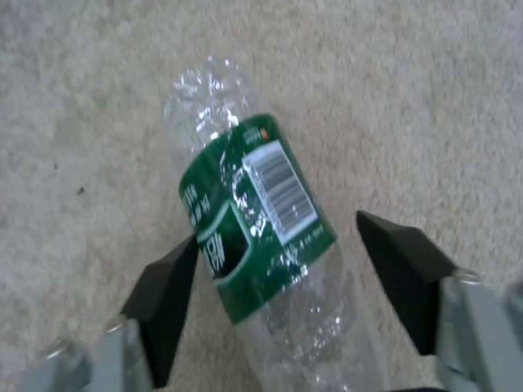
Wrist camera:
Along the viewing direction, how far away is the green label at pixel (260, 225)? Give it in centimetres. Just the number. 8.8
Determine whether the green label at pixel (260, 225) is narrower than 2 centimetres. No.
